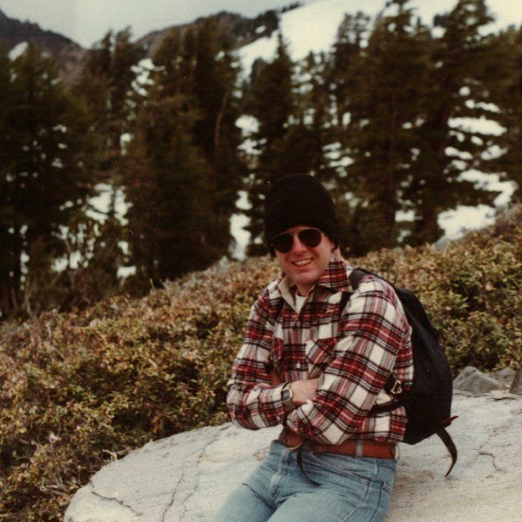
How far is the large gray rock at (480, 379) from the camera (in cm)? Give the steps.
Edges: (454, 379), (501, 386)
Physical span ≈ 34.6 cm
Span in pixels = √((501 - 454)² + (386 - 379)²) = 48 px
Focal length ≈ 610 px
Depth = focal length × physical span / span in pixels = 610 × 34.6 / 48 = 439.7 cm
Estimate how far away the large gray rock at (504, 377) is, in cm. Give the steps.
Edges: (490, 374), (515, 374)
Physical span ≈ 19.5 cm
Span in pixels = 515 - 490 = 25 px
Depth = focal length × physical span / span in pixels = 610 × 19.5 / 25 = 475.8 cm
